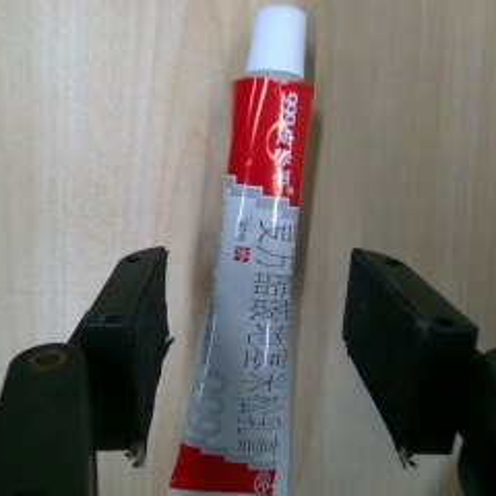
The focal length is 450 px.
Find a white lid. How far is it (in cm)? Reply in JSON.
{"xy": [284, 56], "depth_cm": 11.0}
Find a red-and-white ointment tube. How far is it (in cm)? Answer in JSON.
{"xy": [232, 459], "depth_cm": 12.8}
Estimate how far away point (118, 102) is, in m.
0.130
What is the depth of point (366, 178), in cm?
13.1
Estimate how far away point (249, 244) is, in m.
0.115
